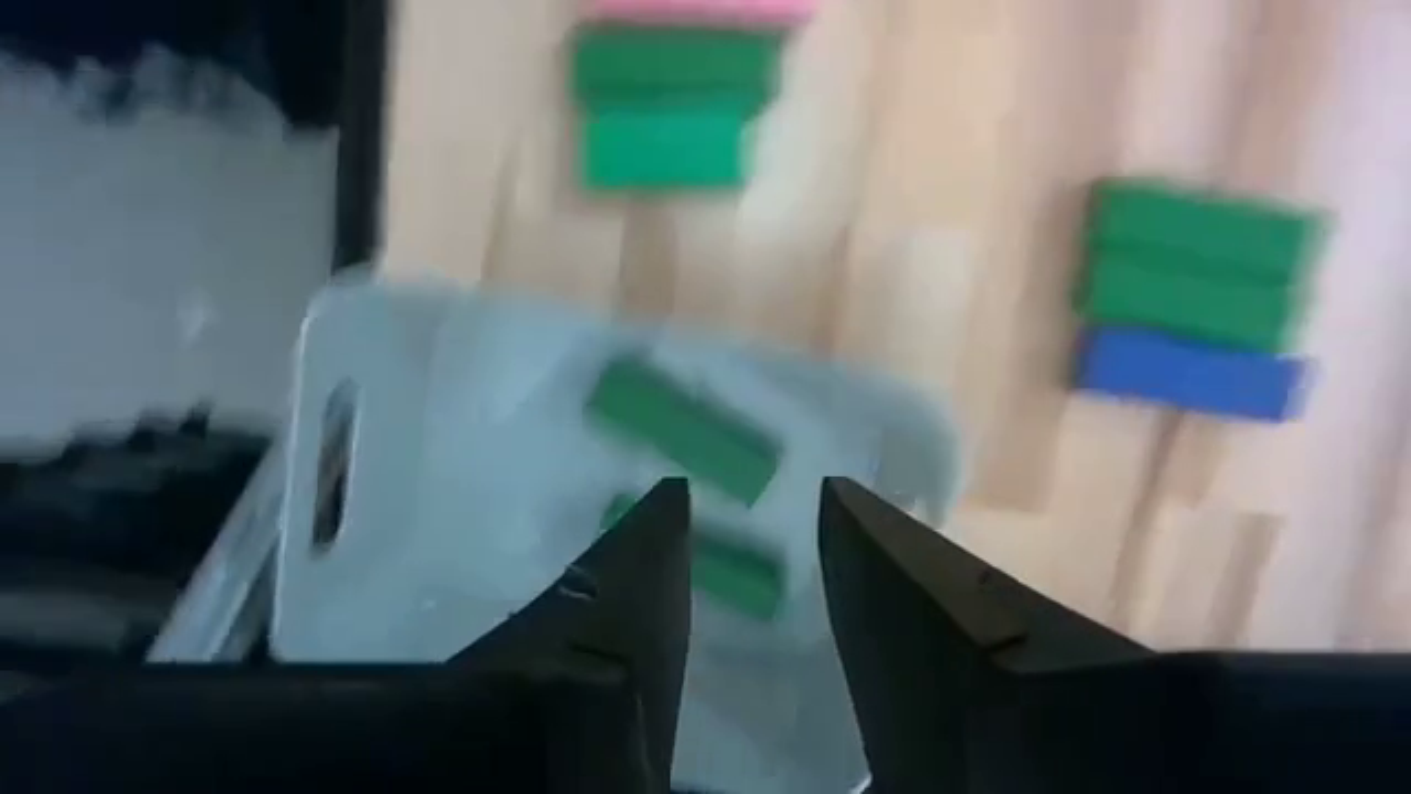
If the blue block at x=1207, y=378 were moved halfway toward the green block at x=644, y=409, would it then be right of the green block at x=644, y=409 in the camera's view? yes
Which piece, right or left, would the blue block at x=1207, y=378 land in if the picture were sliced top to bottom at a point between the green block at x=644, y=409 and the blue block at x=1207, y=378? right
